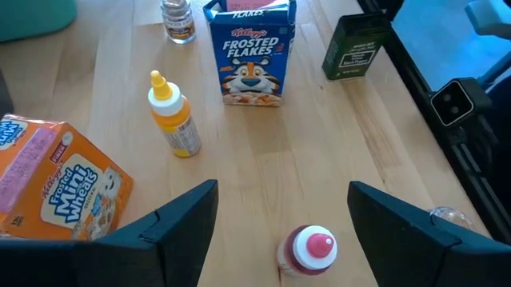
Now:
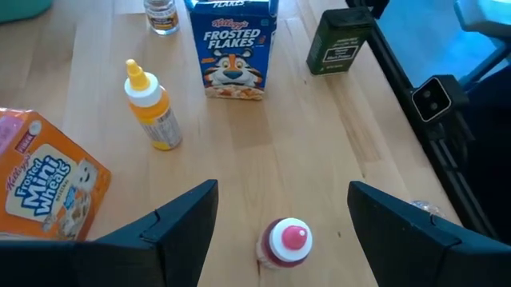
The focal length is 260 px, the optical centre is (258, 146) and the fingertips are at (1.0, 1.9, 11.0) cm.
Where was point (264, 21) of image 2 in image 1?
[282, 30]
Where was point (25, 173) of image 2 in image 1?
[58, 181]
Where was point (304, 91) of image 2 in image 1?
[320, 96]
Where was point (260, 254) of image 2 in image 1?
[282, 261]
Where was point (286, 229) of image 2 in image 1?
[311, 237]
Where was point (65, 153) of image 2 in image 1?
[92, 162]
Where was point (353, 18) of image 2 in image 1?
[369, 23]
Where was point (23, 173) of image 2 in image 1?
[56, 182]
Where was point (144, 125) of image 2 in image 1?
[165, 134]
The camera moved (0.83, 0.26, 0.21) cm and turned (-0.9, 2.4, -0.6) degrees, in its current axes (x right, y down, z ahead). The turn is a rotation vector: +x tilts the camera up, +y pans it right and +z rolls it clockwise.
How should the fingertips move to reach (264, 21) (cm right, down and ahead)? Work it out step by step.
In image 1: (282, 30)
Lens distortion: small
With the camera's turn undone = (282, 30) rotated by (0.9, -2.4, 0.6) degrees = (272, 26)
Disparity in x = 272 − 264 = 8 px, too small to triangulate
Depth by eye ≈ 23.3 cm
Right of the camera = (x − centre x) × depth / focal length = (264 − 258) × 23.3 / 260 = 0.5 cm
Down from the camera = (y − centre y) × depth / focal length = (21 − 146) × 23.3 / 260 = -11.2 cm
From the fingertips = (right, down, depth) − fingertips = (0.5, -11.2, 23.3) − (1.0, 1.9, 11.0) = (-0.5, -13.1, 12.3) cm
Between the fingers? no
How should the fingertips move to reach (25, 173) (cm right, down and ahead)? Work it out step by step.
In image 1: (58, 181)
Lens distortion: small
With the camera's turn undone = (58, 181) rotated by (0.9, -2.4, 0.6) degrees = (40, 176)
Disparity in x = 40 − 25 = 15 px
Pixels from centre = 40 − 258 = -218 px
Depth = (focal length × move right − pixels from centre × move ahead) / disparity = (260 × 0.83 − (-218) × 0.21) / 15 = (215.8 − (-45.78)) / 15 = 261.58 / 15 = 17.4 cm
Right of the camera ≈ -15.8 cm
Down from the camera ≈ 1.8 cm
From the fingertips = (right, down, depth) − fingertips = (-15.8, 1.8, 17.4) − (1.0, 1.9, 11.0) = (-16.8, -0.1, 6.4) cm
Between the fingers? no
